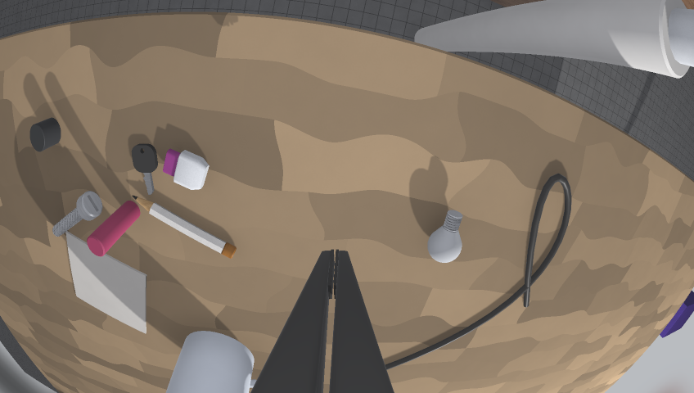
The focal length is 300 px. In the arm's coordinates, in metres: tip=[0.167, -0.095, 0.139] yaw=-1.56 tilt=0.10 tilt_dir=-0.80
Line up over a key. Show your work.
Key: at (146, 163)
Where the gripper would land: (333, 204)
Error right in the picture ≈ -0.136 m
Error up in the picture ≈ 0.040 m
Picture right, in the arm's axes = (cos(yaw), sin(yaw)) = (cos(-1.56), sin(-1.56)) = (0.011, -1.000)
Picture up, in the arm's axes = (-sin(yaw), cos(yaw)) = (1.000, 0.011)
Move = error right × picture right + error up × picture up = -0.136 × (0.011, -1.000) + 0.040 × (1.000, 0.011) = (0.039, 0.136) m
Target = tip + move = (0.167, -0.095) + (0.039, 0.136) = (0.206, 0.041) m
Length of the move = √(0.039² + 0.136²) = 0.141 m
Lined up already (within 0.02 m)? 0.141 ≥ 0.02, so no
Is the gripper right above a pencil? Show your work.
Pencil: at (187, 228)
Where the gripper would land: (333, 204)
Error right in the picture ≈ -0.110 m
Error up in the picture ≈ -0.011 m
Picture right, in the arm's axes = (cos(yaw), sin(yaw)) = (cos(-1.56), sin(-1.56)) = (0.011, -1.000)
Picture up, in the arm's axes = (-sin(yaw), cos(yaw)) = (1.000, 0.011)
Move = error right × picture right + error up × picture up = -0.110 × (0.011, -1.000) + (-0.011) × (1.000, 0.011) = (-0.012, 0.110) m
Target = tip + move = (0.167, -0.095) + (-0.012, 0.110) = (0.155, 0.015) m
Length of the move = √((-0.012)² + 0.110²) = 0.111 m
Lined up (within 0.02 m)? 0.111 ≥ 0.02, so no
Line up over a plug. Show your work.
Plug: at (186, 169)
Where the gripper would land: (333, 204)
Error right in the picture ≈ -0.098 m
Error up in the picture ≈ 0.036 m
Picture right, in the arm's axes = (cos(yaw), sin(yaw)) = (cos(-1.56), sin(-1.56)) = (0.011, -1.000)
Picture up, in the arm's axes = (-sin(yaw), cos(yaw)) = (1.000, 0.011)
Move = error right × picture right + error up × picture up = -0.098 × (0.011, -1.000) + 0.036 × (1.000, 0.011) = (0.035, 0.098) m
Target = tip + move = (0.167, -0.095) + (0.035, 0.098) = (0.202, 0.003) m
Length of the move = √(0.035² + 0.098²) = 0.104 m
Lined up already (within 0.02 m)? 0.104 ≥ 0.02, so no
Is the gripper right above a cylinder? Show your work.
Cylinder: at (113, 228)
Where the gripper would land: (333, 204)
Error right in the picture ≈ -0.158 m
Error up in the picture ≈ 0.006 m (measured in the arm's xy plane; from this camera angle, the point appears below the landing spot)
Picture right, in the arm's axes = (cos(yaw), sin(yaw)) = (cos(-1.56), sin(-1.56)) = (0.011, -1.000)
Picture up, in the arm's axes = (-sin(yaw), cos(yaw)) = (1.000, 0.011)
Move = error right × picture right + error up × picture up = -0.158 × (0.011, -1.000) + 0.006 × (1.000, 0.011) = (0.004, 0.158) m
Target = tip + move = (0.167, -0.095) + (0.004, 0.158) = (0.171, 0.063) m
Length of the move = √(0.004² + 0.158²) = 0.158 m
Lined up (within 0.02 m)? 0.158 ≥ 0.02, so no
